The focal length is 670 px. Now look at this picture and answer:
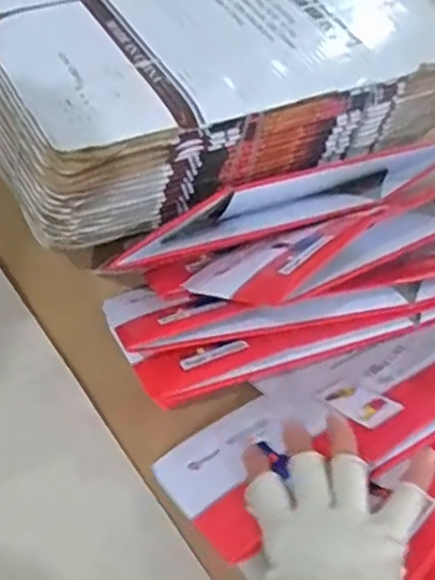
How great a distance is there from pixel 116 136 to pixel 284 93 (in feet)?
0.52

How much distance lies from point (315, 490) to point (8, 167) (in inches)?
14.44

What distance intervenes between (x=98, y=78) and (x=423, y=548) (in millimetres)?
411

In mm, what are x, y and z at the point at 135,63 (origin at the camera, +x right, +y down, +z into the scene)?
(-69, -182, 551)

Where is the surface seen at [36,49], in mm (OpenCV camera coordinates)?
(-149, -194, 546)

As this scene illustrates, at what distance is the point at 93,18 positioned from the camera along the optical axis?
58.0 centimetres

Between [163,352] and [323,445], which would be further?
[163,352]

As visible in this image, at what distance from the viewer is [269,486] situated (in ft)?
1.37

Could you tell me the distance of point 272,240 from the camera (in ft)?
1.82

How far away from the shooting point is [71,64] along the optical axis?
0.54 m

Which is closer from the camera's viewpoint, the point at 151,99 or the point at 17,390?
the point at 17,390

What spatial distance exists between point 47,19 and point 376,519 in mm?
471

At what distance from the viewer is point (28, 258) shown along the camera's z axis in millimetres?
613

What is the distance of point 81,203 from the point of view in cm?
51.9

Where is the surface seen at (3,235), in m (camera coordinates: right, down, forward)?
(-0.212, -0.053, 0.641)

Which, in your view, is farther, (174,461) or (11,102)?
(11,102)

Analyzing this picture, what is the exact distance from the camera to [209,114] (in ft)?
1.76

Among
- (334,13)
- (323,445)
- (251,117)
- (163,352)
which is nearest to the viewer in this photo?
(323,445)

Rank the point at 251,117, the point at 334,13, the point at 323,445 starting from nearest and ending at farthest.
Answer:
the point at 323,445, the point at 251,117, the point at 334,13

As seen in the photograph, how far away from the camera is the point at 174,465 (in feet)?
1.55

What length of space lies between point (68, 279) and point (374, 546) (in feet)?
1.19

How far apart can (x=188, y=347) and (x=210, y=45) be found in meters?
0.26

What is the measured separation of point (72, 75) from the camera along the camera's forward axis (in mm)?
528
